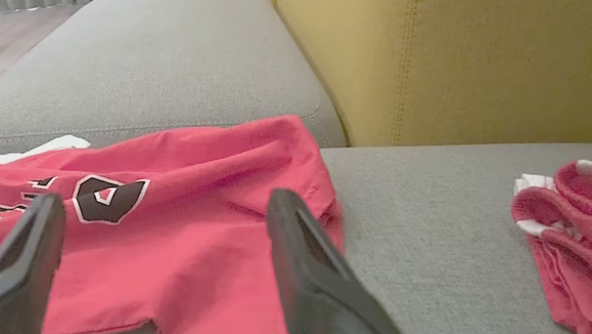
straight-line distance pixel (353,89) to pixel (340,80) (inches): 2.2
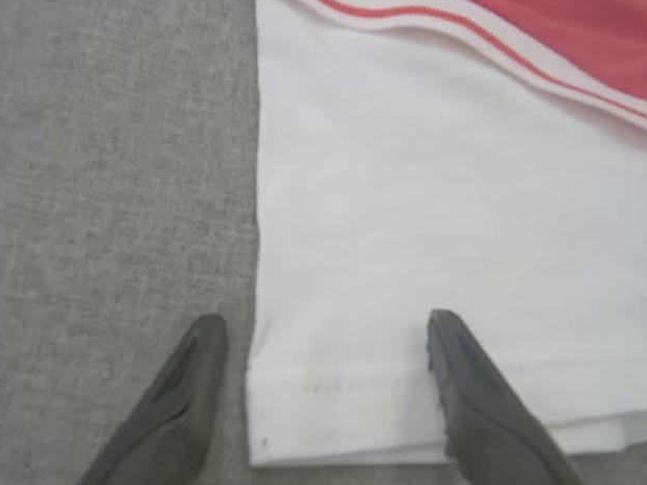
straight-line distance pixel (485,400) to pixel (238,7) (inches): 4.6
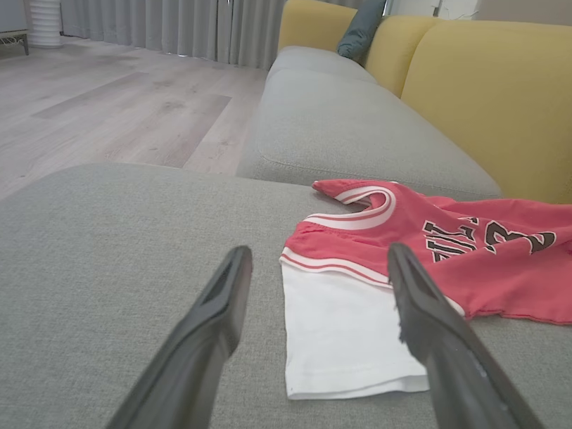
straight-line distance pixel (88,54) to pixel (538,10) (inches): 119.9
